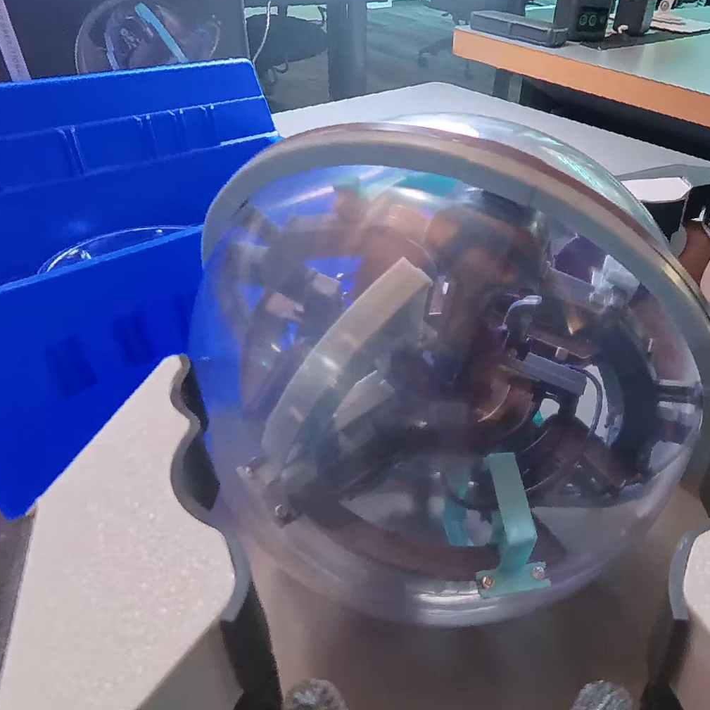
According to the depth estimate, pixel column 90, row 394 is 23.7 centimeters from the camera.
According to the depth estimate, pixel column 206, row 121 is 43.8 centimeters from the camera.
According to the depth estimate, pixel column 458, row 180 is 11.5 centimeters from the camera.
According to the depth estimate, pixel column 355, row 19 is 77.7 centimeters from the camera.
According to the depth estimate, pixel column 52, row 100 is 37.9 centimeters from the camera.
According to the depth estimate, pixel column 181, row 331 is 25.1 centimeters from the camera.
